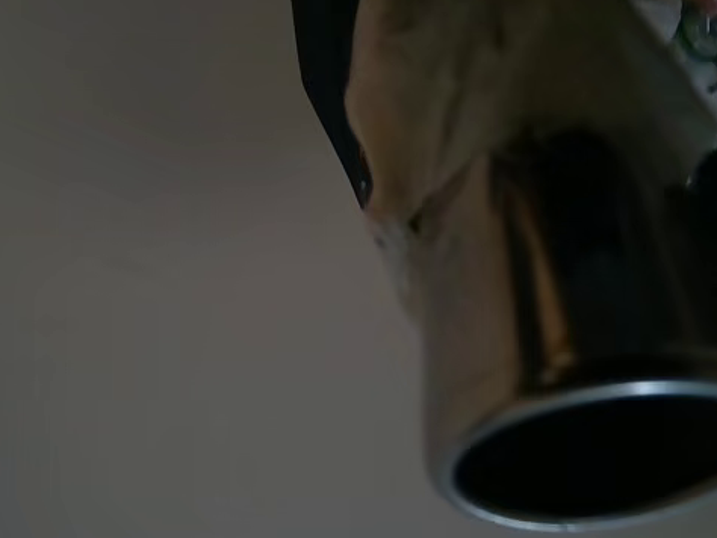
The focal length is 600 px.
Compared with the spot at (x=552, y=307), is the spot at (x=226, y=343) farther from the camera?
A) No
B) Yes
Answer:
B) Yes
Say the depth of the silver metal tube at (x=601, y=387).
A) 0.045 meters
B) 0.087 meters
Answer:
A) 0.045 meters
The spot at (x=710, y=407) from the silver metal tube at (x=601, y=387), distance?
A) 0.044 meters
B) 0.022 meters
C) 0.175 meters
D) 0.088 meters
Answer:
B) 0.022 meters
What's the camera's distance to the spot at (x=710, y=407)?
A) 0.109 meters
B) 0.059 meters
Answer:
B) 0.059 meters
